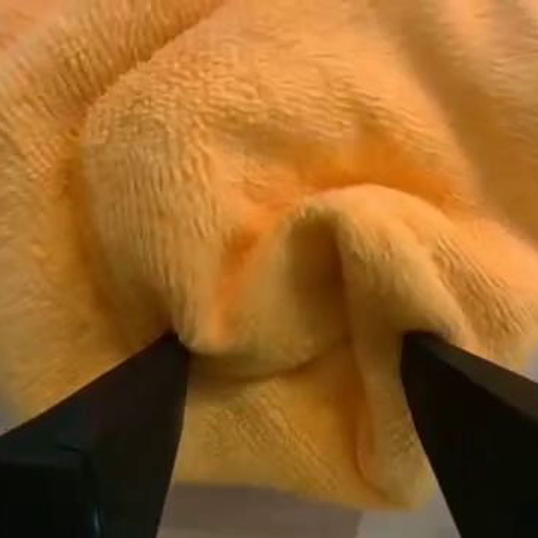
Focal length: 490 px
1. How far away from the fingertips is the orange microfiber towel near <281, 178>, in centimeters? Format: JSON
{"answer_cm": 3.9}
